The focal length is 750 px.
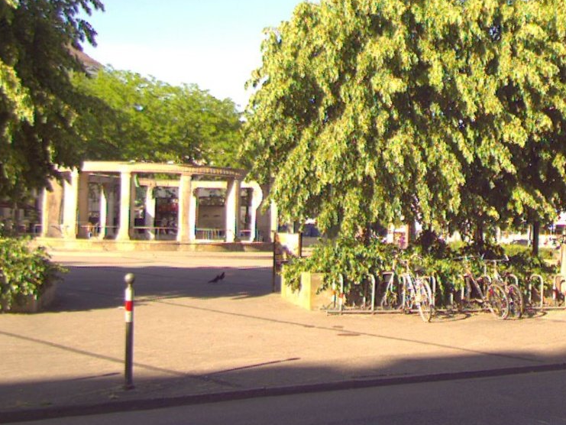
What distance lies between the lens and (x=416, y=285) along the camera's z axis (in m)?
12.6

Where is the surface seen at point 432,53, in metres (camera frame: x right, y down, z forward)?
(2.66, -2.70, 13.12)

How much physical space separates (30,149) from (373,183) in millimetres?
6210

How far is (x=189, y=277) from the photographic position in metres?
18.1

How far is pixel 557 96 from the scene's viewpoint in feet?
45.1

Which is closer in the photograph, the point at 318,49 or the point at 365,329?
the point at 365,329

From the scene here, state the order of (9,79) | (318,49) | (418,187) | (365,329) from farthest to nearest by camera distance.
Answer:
(318,49)
(418,187)
(9,79)
(365,329)

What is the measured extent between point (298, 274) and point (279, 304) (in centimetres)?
81

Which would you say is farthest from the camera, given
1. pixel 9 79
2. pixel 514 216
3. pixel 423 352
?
pixel 514 216

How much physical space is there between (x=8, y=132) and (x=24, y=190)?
0.94 meters

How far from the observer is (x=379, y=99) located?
13.5 metres

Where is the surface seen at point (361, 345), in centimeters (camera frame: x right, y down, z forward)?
(101, 163, 948)

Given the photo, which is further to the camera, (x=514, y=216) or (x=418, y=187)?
(x=514, y=216)

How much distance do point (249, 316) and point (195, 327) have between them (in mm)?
1444

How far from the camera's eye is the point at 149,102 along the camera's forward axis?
62.1 m

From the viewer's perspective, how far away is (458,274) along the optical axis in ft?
44.8

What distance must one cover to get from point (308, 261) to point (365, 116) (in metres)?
2.76

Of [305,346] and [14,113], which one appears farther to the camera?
[14,113]

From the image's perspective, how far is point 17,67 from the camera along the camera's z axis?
1329cm

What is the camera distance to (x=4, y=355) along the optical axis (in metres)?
8.99

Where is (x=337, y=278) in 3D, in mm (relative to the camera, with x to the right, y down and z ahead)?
(967, 1096, 13001)

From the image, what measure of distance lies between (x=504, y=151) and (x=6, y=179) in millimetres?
8757

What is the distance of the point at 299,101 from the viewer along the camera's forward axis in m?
14.7
